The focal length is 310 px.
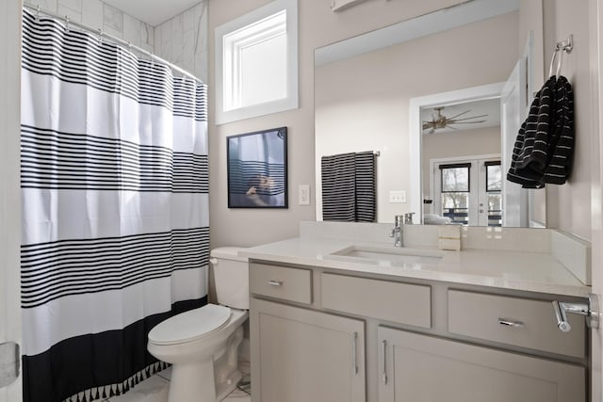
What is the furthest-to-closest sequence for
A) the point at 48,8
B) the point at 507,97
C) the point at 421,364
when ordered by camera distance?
the point at 48,8 → the point at 507,97 → the point at 421,364

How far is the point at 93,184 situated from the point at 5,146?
1.46m

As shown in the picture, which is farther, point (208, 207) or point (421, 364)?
point (208, 207)

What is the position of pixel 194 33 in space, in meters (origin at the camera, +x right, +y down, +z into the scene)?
(-0.86, -1.35, 2.46)

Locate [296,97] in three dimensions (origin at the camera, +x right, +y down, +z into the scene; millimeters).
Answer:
(-33, -664, 1960)

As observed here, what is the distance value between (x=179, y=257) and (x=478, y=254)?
1.83 meters

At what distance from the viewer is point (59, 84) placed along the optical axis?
1.56 m

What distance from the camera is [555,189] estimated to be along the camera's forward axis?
124cm

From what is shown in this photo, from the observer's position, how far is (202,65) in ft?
7.98

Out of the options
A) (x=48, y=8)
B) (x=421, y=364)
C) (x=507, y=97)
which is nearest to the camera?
(x=421, y=364)

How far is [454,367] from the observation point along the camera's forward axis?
1.02m

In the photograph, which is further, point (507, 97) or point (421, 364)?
point (507, 97)

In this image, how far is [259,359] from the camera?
1474 millimetres

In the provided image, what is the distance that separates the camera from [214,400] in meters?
1.73

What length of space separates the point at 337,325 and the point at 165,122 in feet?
5.52

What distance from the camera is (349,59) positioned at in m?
1.78

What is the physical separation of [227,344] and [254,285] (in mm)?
804

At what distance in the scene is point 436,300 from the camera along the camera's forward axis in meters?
1.06

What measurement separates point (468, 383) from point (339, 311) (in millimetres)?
483

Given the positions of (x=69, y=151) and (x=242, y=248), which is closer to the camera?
(x=69, y=151)

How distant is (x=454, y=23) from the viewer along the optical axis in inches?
58.6

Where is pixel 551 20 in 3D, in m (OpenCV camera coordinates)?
(1.02, -0.74, 1.25)

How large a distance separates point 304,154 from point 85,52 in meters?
1.33
